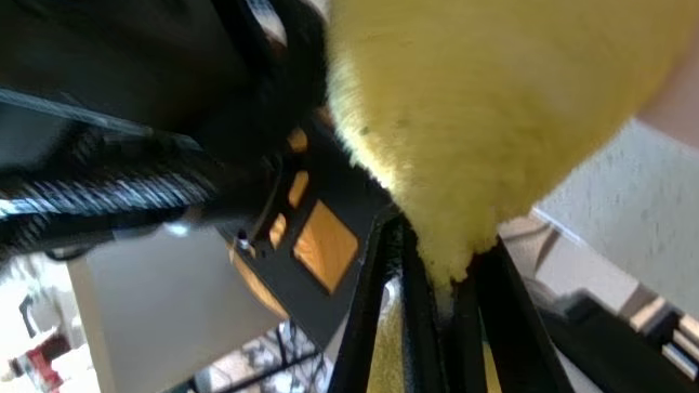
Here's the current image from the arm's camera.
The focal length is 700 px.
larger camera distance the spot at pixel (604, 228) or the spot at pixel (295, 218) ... spot at pixel (295, 218)
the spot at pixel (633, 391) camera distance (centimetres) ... 43.6
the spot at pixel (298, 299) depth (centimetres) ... 56.9
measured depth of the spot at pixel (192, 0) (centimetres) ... 12.7
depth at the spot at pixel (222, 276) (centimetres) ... 189.8
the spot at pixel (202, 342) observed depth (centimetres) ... 186.6
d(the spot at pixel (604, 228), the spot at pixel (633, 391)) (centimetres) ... 15.2
